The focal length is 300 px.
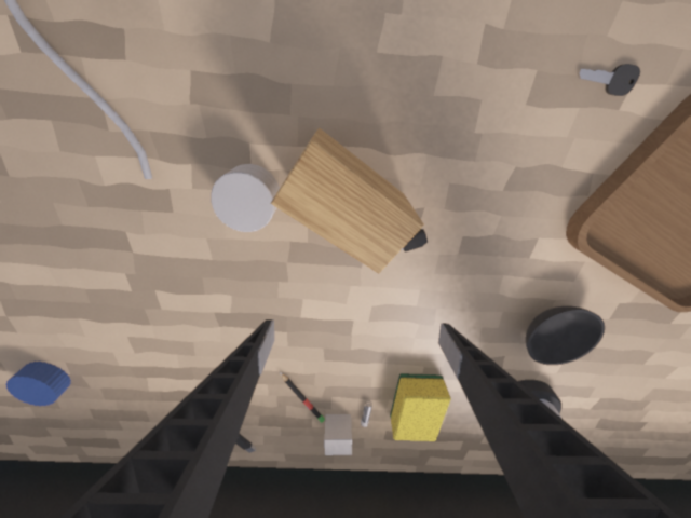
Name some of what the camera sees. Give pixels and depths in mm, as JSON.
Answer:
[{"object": "sponge", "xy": [419, 407], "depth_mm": 355}, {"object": "pencil", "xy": [302, 398], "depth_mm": 387}, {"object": "cylinder", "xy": [245, 198], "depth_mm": 233}, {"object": "key", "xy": [613, 78], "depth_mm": 222}, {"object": "bowl", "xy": [564, 335], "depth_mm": 342}, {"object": "block", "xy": [348, 203], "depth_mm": 192}]

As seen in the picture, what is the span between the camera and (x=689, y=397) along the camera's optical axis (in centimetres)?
40.9

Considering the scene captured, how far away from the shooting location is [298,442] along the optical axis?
44.6 centimetres

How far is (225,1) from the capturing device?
0.200m

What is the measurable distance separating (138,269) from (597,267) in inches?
18.40

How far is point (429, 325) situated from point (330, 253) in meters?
0.145

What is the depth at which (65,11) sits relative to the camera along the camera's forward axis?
0.201m

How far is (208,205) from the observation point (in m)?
0.268

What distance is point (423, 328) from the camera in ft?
1.122

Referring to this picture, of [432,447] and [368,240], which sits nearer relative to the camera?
[368,240]

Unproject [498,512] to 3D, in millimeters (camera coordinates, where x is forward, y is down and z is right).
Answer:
(501, 427, 258)

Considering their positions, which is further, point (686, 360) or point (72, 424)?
point (72, 424)

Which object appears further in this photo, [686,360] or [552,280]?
[686,360]

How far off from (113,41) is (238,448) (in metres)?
0.503

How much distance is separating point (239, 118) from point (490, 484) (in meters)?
0.694

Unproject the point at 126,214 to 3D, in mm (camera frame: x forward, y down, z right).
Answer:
(271, -41, -199)

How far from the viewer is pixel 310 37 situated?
210mm

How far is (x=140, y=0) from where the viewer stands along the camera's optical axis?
199 mm
